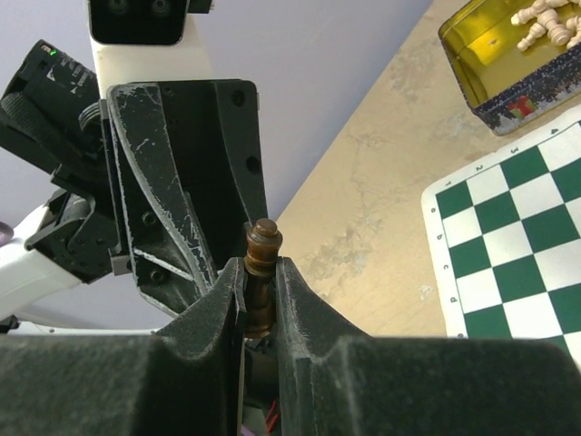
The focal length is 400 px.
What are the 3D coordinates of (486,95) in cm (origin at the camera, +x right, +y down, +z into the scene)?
(22.9, -14.4, 47.9)

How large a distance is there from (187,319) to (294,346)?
0.03 meters

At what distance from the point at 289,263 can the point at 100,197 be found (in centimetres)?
18.6

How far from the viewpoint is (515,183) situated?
0.41m

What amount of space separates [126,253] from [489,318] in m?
0.33

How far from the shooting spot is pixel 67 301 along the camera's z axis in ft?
2.29

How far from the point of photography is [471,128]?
0.48m

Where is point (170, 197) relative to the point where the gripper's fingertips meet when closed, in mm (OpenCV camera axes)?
(-38, -26, 11)

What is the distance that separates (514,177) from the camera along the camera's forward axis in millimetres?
409

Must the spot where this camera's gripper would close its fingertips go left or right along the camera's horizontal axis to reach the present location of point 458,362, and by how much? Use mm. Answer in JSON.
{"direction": "right", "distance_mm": 25}

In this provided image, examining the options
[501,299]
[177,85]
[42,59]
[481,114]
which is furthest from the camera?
[481,114]

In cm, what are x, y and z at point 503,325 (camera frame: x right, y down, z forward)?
(18.7, 9.5, 35.6)

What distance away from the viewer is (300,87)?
65.7 centimetres

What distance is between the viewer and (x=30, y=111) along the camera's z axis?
21.7 cm

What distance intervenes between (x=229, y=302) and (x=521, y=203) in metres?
0.38

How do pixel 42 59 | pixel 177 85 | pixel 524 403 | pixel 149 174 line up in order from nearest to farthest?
1. pixel 524 403
2. pixel 149 174
3. pixel 177 85
4. pixel 42 59

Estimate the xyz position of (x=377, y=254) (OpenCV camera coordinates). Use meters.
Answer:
(0.108, 0.047, 0.506)

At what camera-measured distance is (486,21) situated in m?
0.50

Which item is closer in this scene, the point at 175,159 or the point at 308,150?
the point at 175,159

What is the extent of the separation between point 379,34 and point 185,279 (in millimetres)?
616

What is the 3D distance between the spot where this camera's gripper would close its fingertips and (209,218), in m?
0.05

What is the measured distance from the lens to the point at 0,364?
31 millimetres

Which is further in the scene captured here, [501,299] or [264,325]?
[501,299]

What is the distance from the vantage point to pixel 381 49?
26.45 inches

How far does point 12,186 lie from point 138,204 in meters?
0.55

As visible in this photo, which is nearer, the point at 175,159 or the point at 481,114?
the point at 175,159

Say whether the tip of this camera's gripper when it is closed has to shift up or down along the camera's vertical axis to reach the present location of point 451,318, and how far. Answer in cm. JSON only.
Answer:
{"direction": "down", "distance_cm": 8.1}
